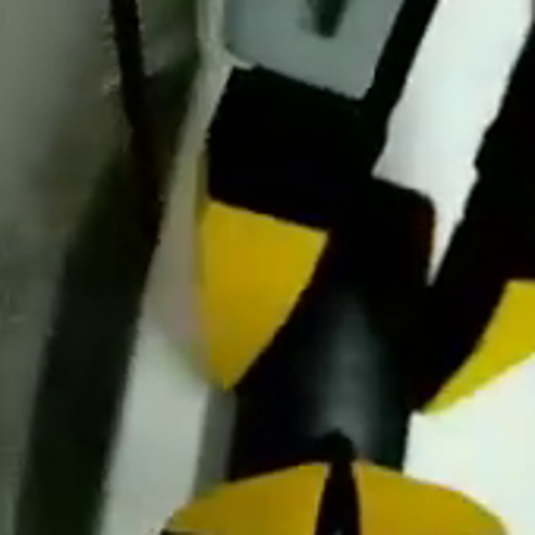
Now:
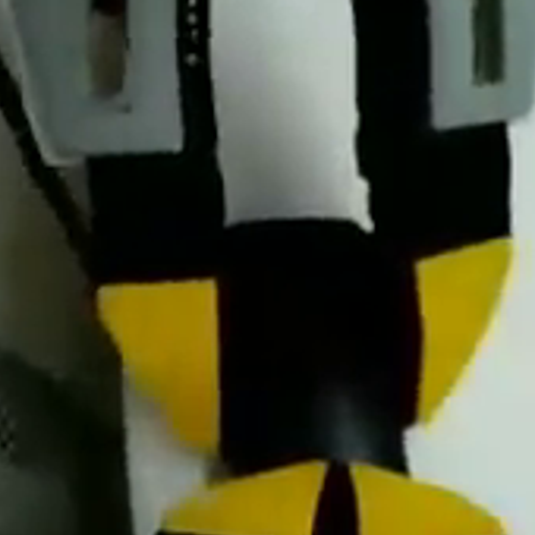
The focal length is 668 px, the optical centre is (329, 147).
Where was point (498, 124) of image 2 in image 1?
out of view
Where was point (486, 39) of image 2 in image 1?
out of view
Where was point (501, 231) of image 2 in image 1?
out of view
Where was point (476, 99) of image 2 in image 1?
out of view
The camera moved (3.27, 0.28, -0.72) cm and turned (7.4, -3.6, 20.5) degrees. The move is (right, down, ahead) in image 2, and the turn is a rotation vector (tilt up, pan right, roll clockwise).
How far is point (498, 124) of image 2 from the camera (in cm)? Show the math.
Same point in image 1: out of view, so can't triangulate
Depth by eye ≈ 11.1 cm
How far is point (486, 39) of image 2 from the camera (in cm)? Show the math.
Same point in image 1: out of view, so can't triangulate
Depth by eye ≈ 10.9 cm
